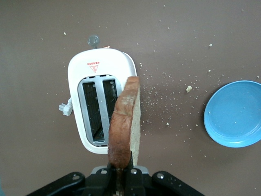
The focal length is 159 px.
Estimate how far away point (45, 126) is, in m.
0.515
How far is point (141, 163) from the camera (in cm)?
52.2
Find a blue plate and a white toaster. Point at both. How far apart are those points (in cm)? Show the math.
Blue plate: at (234, 114), depth ≈ 46.2 cm
White toaster: at (96, 67), depth ≈ 30.1 cm
Gap in the image plane ≈ 38.6 cm
Depth gap = 46.2 - 30.1 = 16.1 cm
Distance = √(gap in the image plane² + depth gap²) = √(38.6² + 16.1²) = 41.8 cm
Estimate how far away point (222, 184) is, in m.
0.518
